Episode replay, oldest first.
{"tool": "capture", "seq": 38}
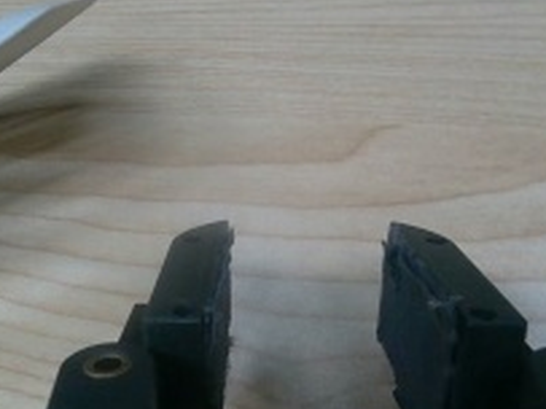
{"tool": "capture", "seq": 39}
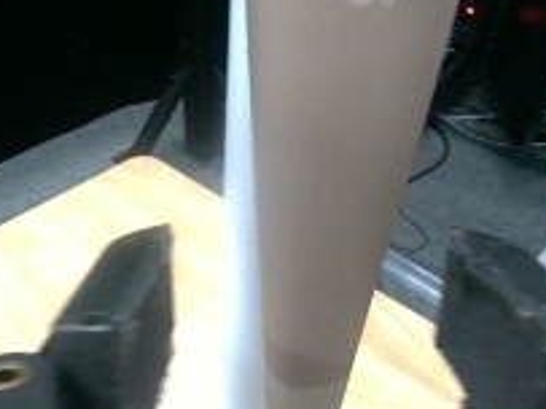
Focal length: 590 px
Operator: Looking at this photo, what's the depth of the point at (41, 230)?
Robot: 22.2 inches
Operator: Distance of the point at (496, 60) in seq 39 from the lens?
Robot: 78.1 inches
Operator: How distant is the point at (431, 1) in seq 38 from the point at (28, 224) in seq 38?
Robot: 5.3 inches
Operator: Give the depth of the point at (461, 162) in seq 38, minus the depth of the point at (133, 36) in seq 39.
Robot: -57.1 inches
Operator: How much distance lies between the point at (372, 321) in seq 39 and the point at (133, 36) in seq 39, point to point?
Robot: 51.7 inches
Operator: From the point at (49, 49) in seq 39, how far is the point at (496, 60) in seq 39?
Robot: 54.8 inches
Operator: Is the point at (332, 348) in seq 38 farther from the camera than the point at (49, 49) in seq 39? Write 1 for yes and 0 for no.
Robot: 0
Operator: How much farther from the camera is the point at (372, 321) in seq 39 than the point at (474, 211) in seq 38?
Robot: 14.2 inches
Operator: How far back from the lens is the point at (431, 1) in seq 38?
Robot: 7.2 inches
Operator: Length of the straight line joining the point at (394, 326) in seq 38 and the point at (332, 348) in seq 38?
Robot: 1.1 inches
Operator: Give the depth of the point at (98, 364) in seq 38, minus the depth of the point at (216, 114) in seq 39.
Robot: -60.2 inches
